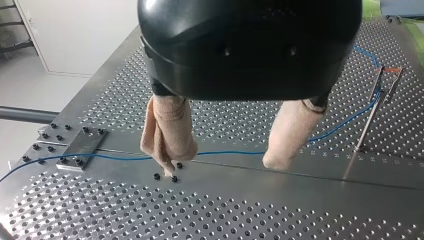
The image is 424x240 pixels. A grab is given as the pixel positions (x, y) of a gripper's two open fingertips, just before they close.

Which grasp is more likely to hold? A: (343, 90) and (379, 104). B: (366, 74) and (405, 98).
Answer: B

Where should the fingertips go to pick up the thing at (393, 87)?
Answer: [[369, 79], [402, 92]]

